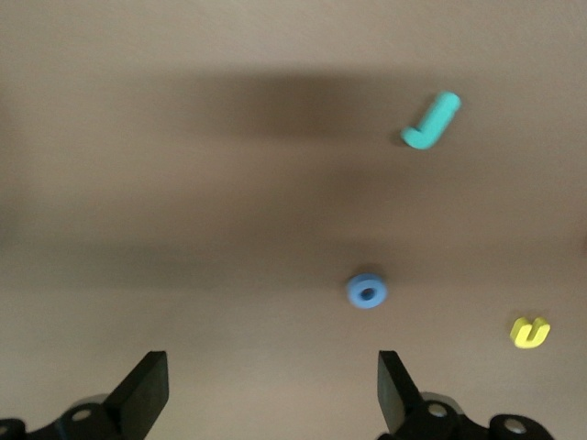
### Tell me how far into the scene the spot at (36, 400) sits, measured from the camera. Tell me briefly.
Maybe 28.4 cm.

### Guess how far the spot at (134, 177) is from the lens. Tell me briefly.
Around 20.2 cm.

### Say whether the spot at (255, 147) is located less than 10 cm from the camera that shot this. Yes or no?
no

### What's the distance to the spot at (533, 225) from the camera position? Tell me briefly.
Close to 22.6 cm.

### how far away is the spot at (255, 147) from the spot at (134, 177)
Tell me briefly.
Somewhere around 7.2 cm.

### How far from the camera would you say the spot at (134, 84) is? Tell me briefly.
18.0 cm, roughly.

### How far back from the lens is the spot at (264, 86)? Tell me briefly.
Roughly 18.2 cm from the viewpoint.

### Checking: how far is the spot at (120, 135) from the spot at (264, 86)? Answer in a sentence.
It's about 8.2 cm.

